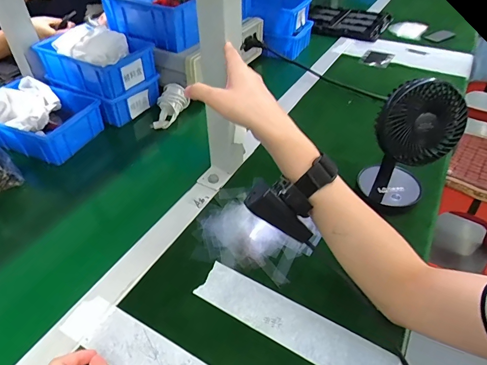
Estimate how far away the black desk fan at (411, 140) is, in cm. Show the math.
Edge pixels: (449, 83), (367, 203)
Real size ≈ 20.7 cm
Apparent size = √((449 − 367)² + (203 − 83)²) = 145 px
Focal length ≈ 350 px
Depth = focal length × real size / apparent size = 350 × 20.7 / 145 = 50.0 cm
